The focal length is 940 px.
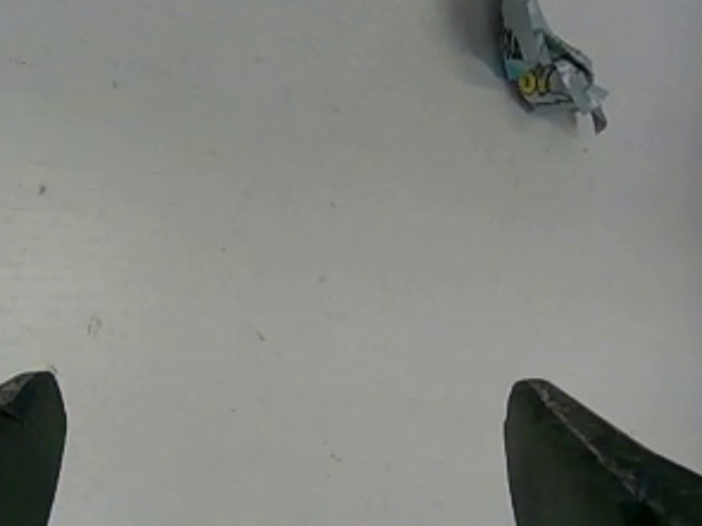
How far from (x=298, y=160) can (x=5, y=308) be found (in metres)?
0.130

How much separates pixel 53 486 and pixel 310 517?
0.204 m

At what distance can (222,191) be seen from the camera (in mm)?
329

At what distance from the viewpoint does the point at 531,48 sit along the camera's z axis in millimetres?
438

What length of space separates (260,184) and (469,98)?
134mm

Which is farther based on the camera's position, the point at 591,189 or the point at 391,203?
the point at 591,189

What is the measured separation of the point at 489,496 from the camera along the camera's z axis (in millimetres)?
406

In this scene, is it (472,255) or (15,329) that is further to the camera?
(472,255)

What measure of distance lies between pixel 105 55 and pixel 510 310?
220 mm

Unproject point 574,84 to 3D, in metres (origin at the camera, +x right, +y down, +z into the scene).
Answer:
(0.105, -0.084, 0.445)

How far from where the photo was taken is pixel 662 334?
0.525 meters

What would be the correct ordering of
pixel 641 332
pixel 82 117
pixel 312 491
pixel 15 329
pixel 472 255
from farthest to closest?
1. pixel 641 332
2. pixel 472 255
3. pixel 312 491
4. pixel 82 117
5. pixel 15 329

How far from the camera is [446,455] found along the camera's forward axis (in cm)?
39.0

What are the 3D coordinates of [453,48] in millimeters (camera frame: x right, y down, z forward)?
(46, -97, 430)

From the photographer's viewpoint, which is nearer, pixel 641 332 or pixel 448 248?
pixel 448 248

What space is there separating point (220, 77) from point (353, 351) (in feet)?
0.375

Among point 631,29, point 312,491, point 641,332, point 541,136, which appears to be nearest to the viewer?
point 312,491

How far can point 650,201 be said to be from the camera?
0.534 m

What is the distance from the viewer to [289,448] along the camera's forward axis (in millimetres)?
334

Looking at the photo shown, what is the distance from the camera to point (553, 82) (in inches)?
17.71

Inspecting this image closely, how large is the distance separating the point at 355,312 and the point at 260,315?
0.155ft

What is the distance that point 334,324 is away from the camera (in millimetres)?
357

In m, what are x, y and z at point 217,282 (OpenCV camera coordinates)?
(-0.046, 0.007, 0.322)
